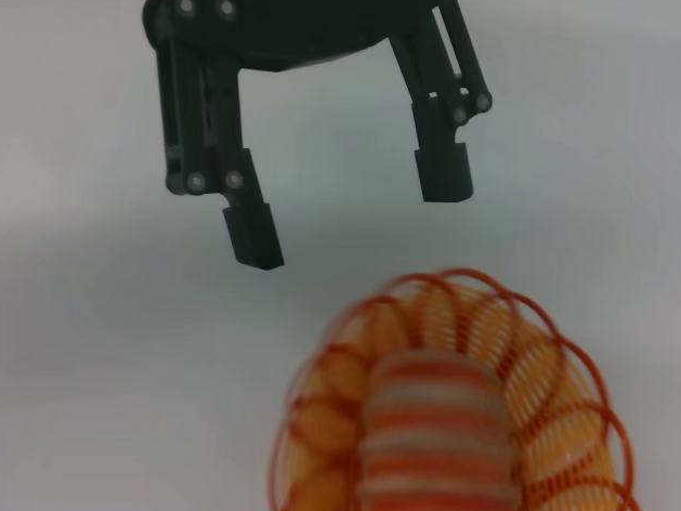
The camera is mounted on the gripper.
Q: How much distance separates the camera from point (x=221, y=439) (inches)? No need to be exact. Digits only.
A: 11
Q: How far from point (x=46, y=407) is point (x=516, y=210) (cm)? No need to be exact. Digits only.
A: 24
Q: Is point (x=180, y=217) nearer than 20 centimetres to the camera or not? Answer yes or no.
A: No
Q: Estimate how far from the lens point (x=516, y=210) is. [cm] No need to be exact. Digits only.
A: 34
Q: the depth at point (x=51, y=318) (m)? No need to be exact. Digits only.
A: 0.29
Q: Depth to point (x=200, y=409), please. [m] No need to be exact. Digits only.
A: 0.28
